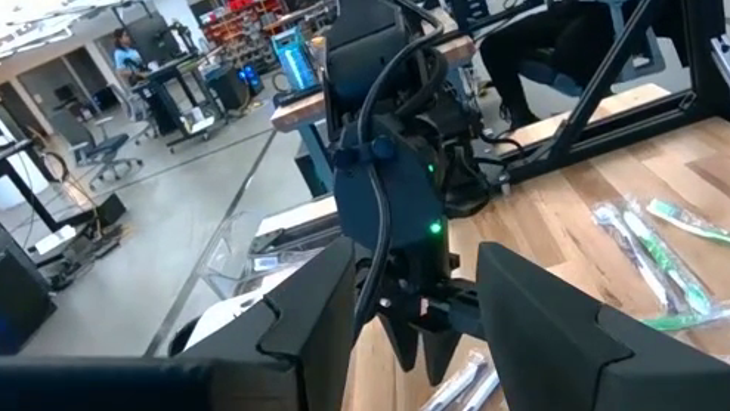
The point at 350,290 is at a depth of ten centimetres.
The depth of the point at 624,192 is sixty-three centimetres.
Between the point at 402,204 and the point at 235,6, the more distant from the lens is the point at 235,6.
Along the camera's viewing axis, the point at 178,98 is six hundred forty-five centimetres out.
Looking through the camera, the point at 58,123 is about five hundred sixty-five centimetres away.
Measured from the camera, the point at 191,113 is six hundred forty-seven centimetres away.
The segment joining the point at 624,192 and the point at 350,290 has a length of sixty-four centimetres.
